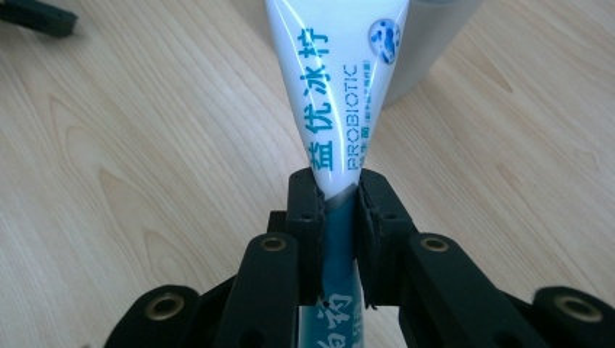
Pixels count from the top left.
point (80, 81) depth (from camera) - 23.6 cm
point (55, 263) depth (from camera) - 20.3 cm
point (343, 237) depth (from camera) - 9.0 cm
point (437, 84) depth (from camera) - 24.5 cm
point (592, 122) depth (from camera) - 24.3 cm
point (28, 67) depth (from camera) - 23.7 cm
